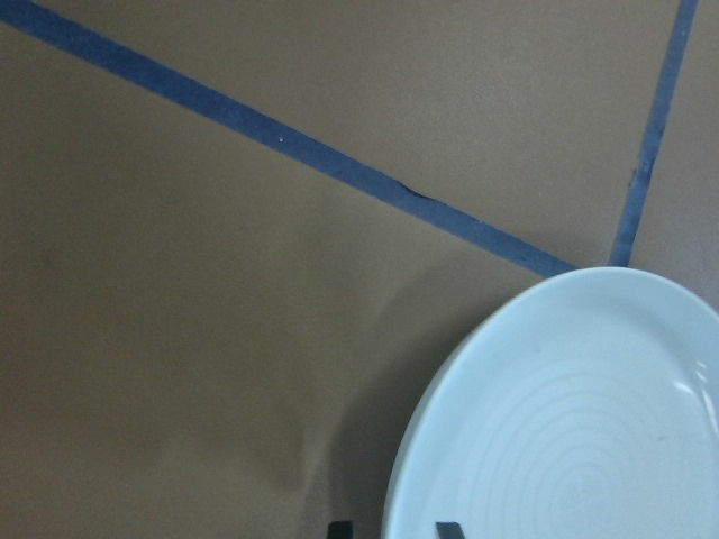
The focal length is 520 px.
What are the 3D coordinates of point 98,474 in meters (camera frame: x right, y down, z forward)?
(-0.079, 0.061, 0.156)

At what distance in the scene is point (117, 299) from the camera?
0.160 meters

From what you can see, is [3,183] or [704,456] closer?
[3,183]

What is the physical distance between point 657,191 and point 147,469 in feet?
0.747

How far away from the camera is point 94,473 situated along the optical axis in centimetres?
15.6

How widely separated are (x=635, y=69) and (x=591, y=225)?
74mm

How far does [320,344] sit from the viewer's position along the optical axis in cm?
17.9

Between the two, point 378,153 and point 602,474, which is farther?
point 602,474

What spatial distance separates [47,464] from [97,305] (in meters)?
0.048

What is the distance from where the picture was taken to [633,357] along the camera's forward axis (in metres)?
0.213

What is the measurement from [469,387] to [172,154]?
12.8 centimetres

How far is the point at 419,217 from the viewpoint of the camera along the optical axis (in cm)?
19.2

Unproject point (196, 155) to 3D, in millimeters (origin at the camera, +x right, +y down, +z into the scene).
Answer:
(-53, -38, 169)

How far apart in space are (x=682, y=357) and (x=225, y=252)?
0.624 feet

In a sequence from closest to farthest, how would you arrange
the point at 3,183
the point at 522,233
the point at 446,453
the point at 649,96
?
the point at 3,183
the point at 446,453
the point at 522,233
the point at 649,96

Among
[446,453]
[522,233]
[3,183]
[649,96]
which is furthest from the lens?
[649,96]

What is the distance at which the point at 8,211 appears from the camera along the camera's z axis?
15.2 cm

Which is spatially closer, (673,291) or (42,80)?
(42,80)

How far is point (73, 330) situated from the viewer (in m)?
0.156

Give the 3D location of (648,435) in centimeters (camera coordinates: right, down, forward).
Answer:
(12.0, 6.8, 21.6)

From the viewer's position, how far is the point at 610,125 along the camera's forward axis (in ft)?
0.724

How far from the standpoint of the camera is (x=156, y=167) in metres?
0.165

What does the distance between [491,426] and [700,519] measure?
0.373 feet
